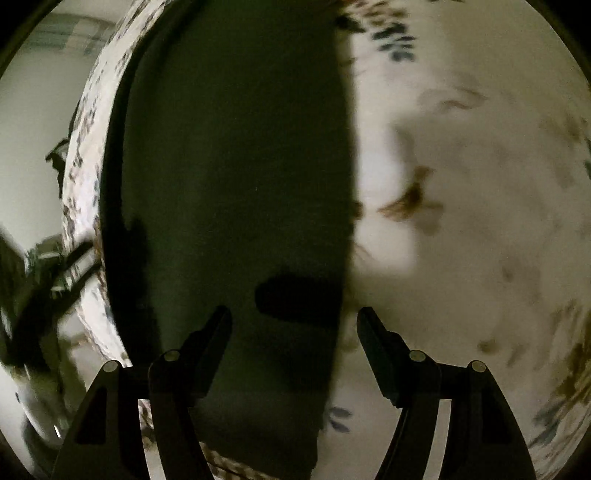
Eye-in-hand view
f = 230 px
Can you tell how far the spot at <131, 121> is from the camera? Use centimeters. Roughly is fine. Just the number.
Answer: 15
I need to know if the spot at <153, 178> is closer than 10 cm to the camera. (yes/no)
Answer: no
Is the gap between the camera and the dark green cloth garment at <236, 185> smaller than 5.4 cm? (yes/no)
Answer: no
